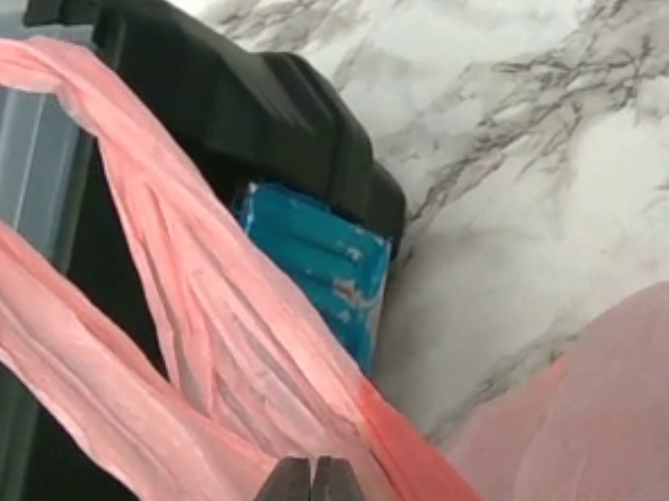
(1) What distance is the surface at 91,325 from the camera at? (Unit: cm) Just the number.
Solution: 16.1
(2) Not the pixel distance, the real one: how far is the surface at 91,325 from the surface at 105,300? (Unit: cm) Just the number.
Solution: 15.0
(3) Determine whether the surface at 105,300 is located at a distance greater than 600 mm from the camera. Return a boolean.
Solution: False
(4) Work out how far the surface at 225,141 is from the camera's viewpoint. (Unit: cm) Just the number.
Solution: 33.3
